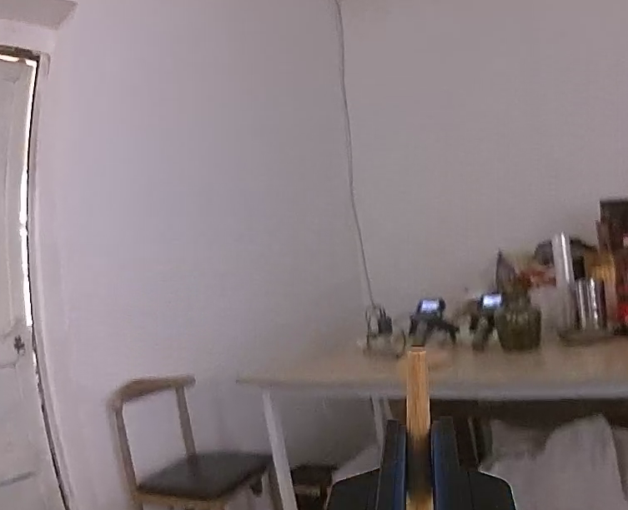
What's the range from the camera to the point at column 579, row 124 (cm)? 194.8 centimeters
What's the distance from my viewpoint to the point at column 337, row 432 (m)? 2.332 meters
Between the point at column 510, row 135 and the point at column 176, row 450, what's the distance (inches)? 75.2 inches
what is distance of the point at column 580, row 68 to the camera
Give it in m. 1.947 meters
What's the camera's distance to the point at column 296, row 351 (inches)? 89.4 inches
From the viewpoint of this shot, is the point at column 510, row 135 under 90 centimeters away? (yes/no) no
